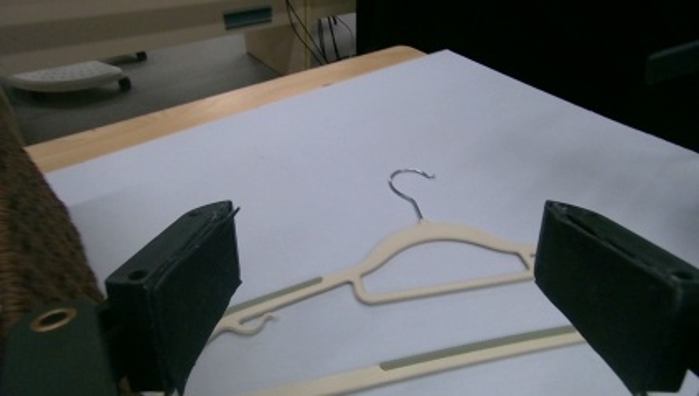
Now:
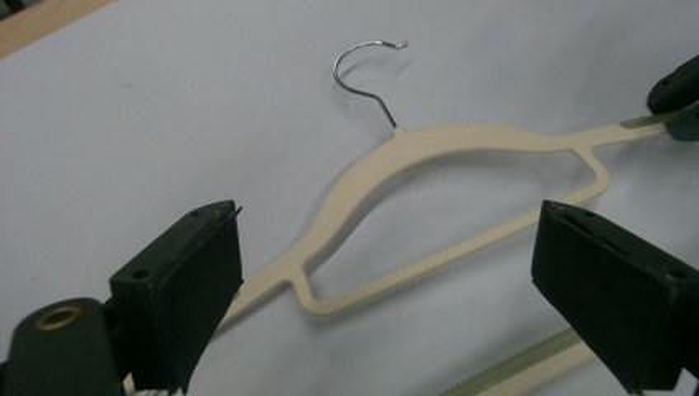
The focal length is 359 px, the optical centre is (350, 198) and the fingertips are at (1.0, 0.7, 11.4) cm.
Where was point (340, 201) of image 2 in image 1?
[384, 249]
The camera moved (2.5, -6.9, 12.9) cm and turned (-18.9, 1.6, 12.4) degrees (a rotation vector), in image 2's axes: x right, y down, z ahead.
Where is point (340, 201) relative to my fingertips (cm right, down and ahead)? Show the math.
Match in image 1: (384, 249)
Lens distortion: small
With the camera's turn undone = (384, 249) rotated by (18.9, -1.6, -12.4) degrees = (371, 123)
Parallax in y = 123 − 201 = -78 px
Pixels from centre = 123 − 198 = -75 px
Depth = (focal length × move down − pixels from centre × move ahead) / parallax = (359 × (-6.9) − (-75) × 12.9) / (-78) = (-2477.1 − (-967.5)) / (-78) = -1509.6 / (-78) = 19.4 cm
Right of the camera = (x − centre x) × depth / focal length = (340 − 350) × 19.4 / 359 = -0.5 cm
Down from the camera = (y − centre y) × depth / focal length = (201 − 198) × 19.4 / 359 = 0.2 cm
From the fingertips = (right, down, depth) − fingertips = (-0.5, 0.2, 19.4) − (1.0, 0.7, 11.4) = (-1.5, -0.5, 8.0) cm
Between the fingers? no
